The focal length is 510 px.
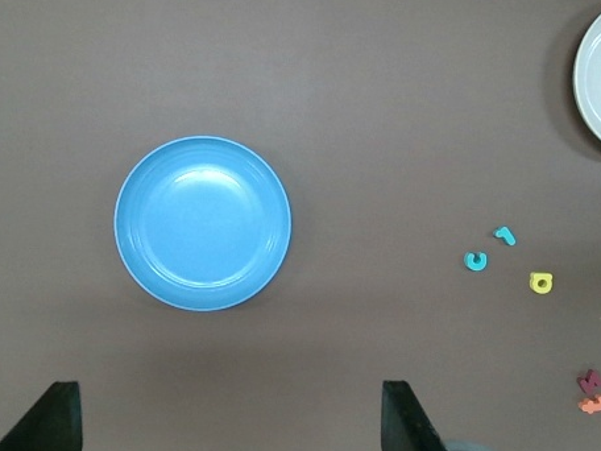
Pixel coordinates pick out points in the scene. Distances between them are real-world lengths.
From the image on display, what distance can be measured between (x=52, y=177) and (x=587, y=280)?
65.7 cm

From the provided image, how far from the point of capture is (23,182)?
0.56 meters

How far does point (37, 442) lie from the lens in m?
0.12

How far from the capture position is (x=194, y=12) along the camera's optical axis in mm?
569

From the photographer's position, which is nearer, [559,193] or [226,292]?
[226,292]

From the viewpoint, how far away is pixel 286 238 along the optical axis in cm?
58.1

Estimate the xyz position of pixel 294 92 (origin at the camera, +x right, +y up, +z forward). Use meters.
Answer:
(-0.008, 0.155, 0.592)

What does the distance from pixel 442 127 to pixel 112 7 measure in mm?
410

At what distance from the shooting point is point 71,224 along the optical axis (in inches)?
22.66

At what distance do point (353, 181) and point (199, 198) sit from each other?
18.2cm

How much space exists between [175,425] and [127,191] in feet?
0.94

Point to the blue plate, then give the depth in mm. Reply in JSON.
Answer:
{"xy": [204, 222], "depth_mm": 586}

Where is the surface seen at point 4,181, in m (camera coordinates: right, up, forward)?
(-0.341, 0.051, 0.561)

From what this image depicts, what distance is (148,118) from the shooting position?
0.57 meters

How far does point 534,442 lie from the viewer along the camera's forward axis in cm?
67.0

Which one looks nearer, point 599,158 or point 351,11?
point 351,11

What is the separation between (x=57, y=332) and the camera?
23.05 inches
